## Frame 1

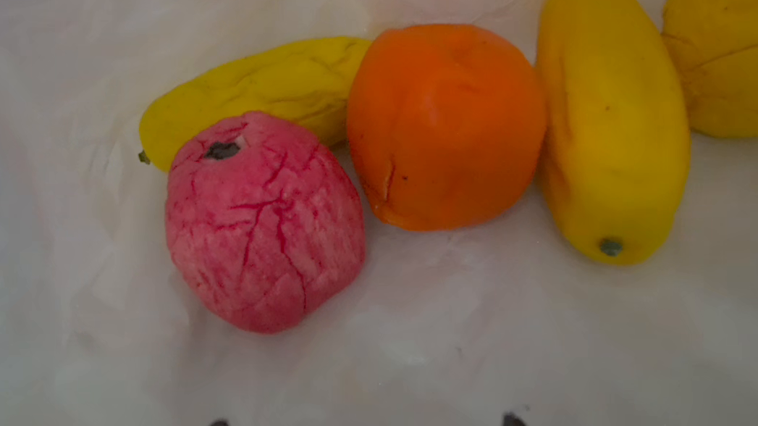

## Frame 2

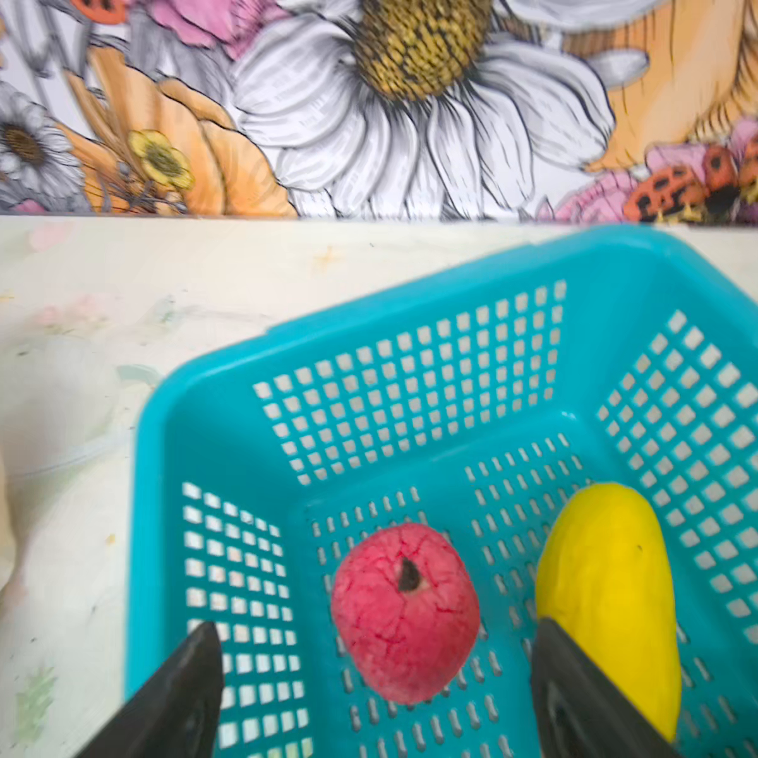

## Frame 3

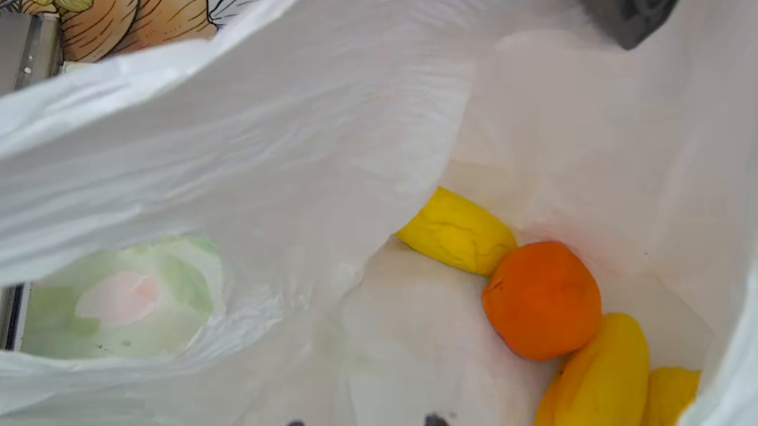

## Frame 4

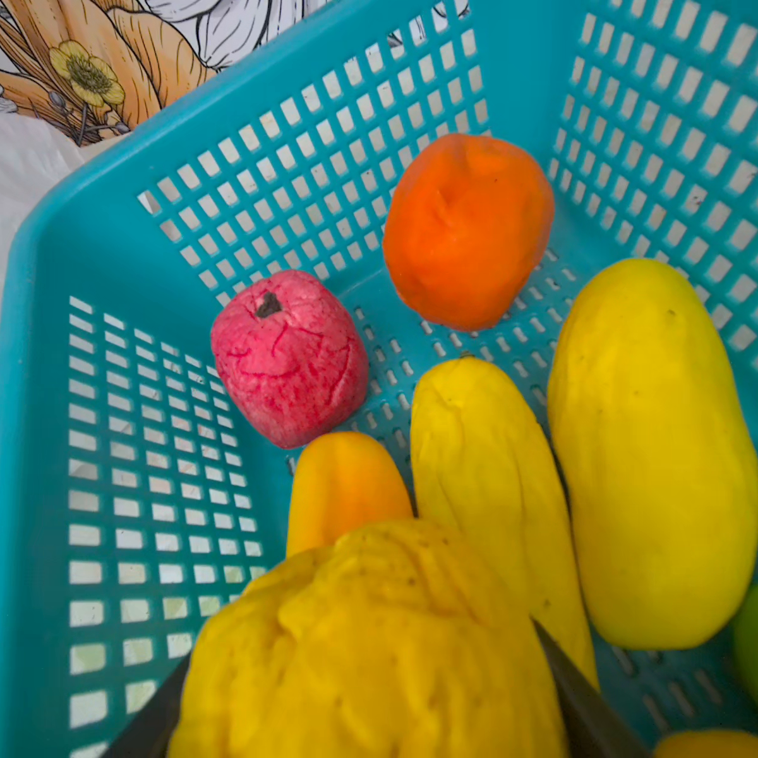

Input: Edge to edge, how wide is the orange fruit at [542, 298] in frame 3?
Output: approximately 7.5 centimeters
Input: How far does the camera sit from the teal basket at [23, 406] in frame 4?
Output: approximately 12.8 centimeters
